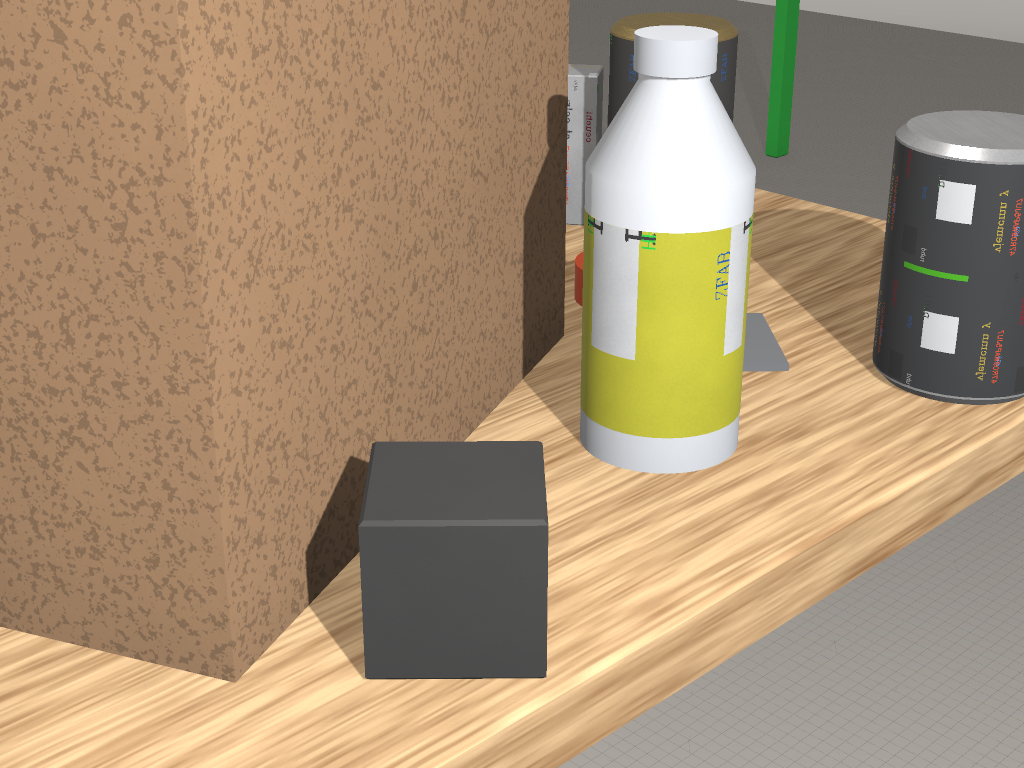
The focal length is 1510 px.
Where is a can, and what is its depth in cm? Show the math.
Pixel: (954, 259)
Edges: (948, 111), (948, 402)
Apparent span = 402 - 111 = 291 px
True span ~ 12.4 cm
Depth = focal length * true span / apparent span = 1510 * 12.4 / 291 = 64.3 cm
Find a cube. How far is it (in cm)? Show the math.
Pixel: (454, 560)
Edges: (453, 441), (453, 678)
Apparent span = 678 - 441 = 237 px
True span ~ 7.4 cm
Depth = focal length * true span / apparent span = 1510 * 7.4 / 237 = 47.1 cm
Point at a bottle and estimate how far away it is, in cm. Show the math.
Pixel: (666, 266)
Edges: (662, 473), (674, 25)
Apparent span = sqrt((674 - 662)**2 + (473 - 25)**2) = 448 px
True span ~ 16.7 cm
Depth = focal length * true span / apparent span = 1510 * 16.7 / 448 = 56.3 cm
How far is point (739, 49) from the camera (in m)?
4.878
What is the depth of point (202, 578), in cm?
43.9
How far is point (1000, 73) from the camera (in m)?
4.544
